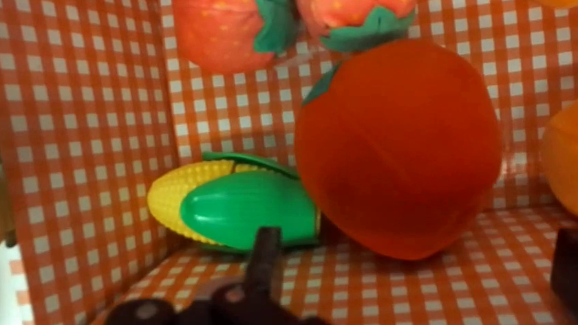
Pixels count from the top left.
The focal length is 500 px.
How wide does the big red plush measure? Write numbers in words.
seven centimetres
Camera-wise, the big red plush or the corn plush toy, which is closer?
the big red plush
how far between the corn plush toy @ (247, 206) and the red-checked basket @ (82, 103)
Write numbers in words.
eight centimetres
depth of the red-checked basket
Write numbers in words.
twenty centimetres
